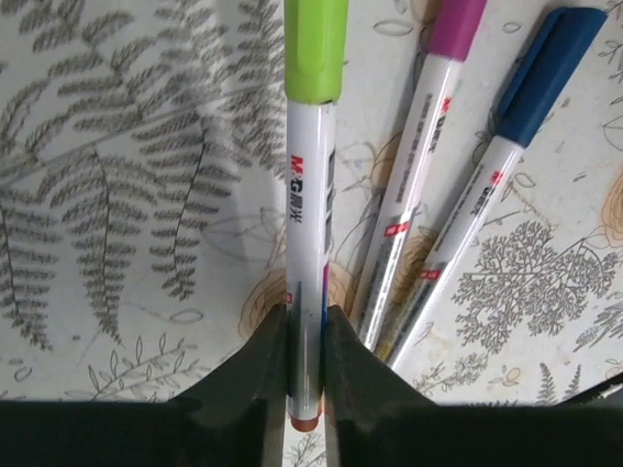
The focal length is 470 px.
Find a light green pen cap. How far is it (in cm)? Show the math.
Position in the image: (316, 37)
Opposite edges: (285, 45), (343, 45)
Apparent size = 343 − 285 = 58 px
True size ≈ 1.0 cm
Distance = focal length × true size ÷ apparent size = 470 × 1.0 ÷ 58 = 8.1 cm
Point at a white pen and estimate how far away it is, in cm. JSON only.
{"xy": [307, 221], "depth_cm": 10.2}
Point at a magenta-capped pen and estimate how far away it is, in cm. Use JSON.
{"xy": [446, 59], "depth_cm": 12.2}
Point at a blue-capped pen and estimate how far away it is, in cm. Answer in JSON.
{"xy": [573, 24], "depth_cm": 13.2}
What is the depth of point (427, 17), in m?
0.124
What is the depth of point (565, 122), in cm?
15.8
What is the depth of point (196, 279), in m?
0.135
